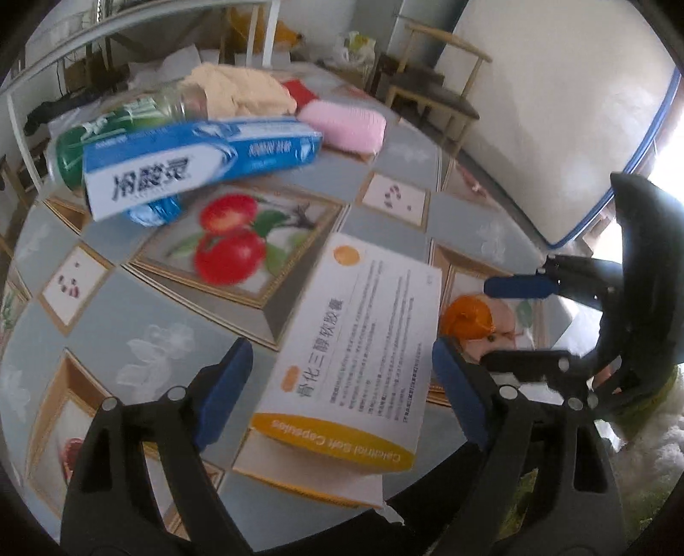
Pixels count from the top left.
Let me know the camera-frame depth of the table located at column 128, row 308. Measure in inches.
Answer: 4.9
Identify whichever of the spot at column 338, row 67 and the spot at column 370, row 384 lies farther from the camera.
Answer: spot at column 338, row 67
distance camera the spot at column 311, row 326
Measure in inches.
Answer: 4.6
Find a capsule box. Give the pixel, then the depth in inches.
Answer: column 355, row 342, 4.6 inches
